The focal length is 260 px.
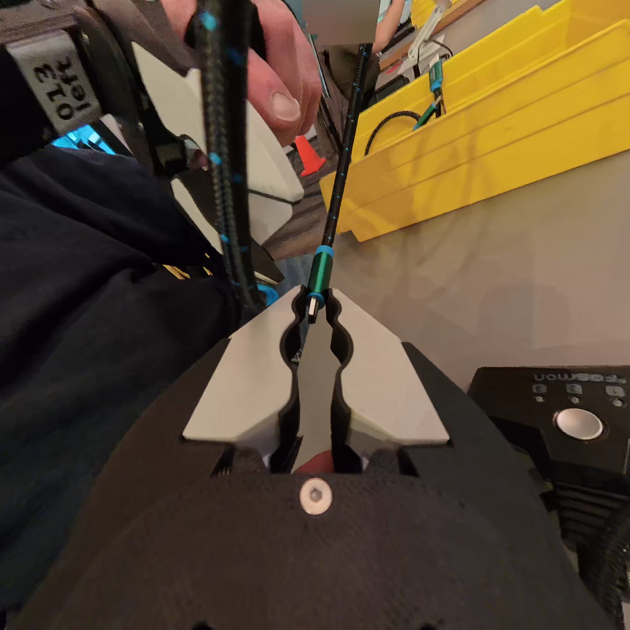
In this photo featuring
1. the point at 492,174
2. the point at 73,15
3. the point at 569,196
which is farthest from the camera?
the point at 492,174

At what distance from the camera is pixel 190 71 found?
9.4 centimetres

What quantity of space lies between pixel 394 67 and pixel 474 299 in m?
1.53

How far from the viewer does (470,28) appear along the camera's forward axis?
0.91m

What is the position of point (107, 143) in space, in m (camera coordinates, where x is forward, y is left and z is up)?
(0.632, 0.497, 0.411)

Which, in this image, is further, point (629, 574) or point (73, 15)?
point (73, 15)

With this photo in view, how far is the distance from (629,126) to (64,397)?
50.2 centimetres

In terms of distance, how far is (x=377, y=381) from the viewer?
0.258 ft

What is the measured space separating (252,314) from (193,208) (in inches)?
7.17

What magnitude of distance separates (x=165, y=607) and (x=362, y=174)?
1.074 feet

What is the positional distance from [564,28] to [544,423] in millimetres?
462

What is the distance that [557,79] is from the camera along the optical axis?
204 mm

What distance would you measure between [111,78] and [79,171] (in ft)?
0.82

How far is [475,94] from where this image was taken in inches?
14.30

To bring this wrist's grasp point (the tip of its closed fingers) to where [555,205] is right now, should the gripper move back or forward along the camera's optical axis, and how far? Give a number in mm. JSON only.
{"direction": "forward", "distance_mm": 86}

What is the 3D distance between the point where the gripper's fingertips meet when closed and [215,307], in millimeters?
210

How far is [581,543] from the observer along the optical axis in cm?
9.5

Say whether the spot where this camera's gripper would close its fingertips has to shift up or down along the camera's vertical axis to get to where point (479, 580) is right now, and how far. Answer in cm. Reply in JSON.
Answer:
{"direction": "down", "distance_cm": 5.5}

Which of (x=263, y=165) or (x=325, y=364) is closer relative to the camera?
(x=263, y=165)

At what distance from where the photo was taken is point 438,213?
0.31 meters

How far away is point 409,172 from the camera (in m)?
0.28

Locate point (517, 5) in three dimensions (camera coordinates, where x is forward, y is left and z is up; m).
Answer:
(0.780, -0.598, 0.914)

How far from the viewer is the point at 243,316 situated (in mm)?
327

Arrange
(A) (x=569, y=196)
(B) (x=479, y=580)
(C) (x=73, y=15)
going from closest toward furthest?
(B) (x=479, y=580) < (C) (x=73, y=15) < (A) (x=569, y=196)

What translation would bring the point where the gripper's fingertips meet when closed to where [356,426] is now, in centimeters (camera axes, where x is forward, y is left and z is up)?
(-8.4, -1.0, -4.4)

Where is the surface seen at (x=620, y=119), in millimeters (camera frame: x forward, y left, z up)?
(217, -251, 160)

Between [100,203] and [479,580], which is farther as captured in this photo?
[100,203]
